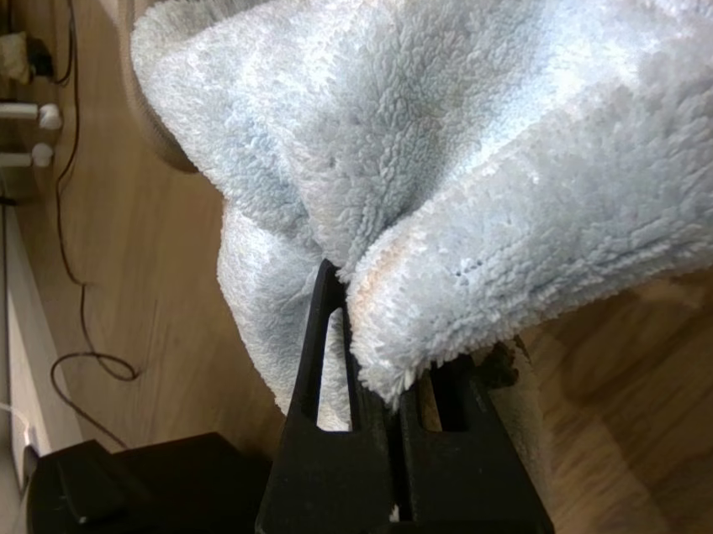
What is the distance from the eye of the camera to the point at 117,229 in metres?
0.897

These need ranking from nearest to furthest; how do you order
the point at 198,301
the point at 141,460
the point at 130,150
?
the point at 141,460 < the point at 198,301 < the point at 130,150

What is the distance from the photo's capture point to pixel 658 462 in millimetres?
279

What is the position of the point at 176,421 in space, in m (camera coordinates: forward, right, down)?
(0.764, -0.260, 0.224)

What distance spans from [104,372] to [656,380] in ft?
3.333

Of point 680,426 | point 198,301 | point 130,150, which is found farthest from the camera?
point 130,150

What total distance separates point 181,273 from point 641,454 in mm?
576

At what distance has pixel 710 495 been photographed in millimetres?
262

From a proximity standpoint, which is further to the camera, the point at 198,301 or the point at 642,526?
the point at 198,301

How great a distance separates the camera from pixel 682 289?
0.268 meters

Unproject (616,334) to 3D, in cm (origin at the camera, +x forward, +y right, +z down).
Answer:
(29.2, 13.9, 3.6)

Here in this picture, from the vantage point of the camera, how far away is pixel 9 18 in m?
1.401

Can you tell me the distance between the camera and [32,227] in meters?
1.462

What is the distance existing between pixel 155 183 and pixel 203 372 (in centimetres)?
27.4

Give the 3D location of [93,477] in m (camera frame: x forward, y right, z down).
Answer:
(0.404, -0.204, 0.164)

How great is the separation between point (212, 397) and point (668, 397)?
0.528 metres

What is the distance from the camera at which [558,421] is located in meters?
0.322

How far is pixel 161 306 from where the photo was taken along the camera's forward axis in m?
0.773

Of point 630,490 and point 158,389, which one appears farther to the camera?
point 158,389

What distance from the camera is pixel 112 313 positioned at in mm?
966

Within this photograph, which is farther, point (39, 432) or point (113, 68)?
point (39, 432)

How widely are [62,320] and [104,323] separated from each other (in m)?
0.368

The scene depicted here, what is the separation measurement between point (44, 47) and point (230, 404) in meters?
0.964
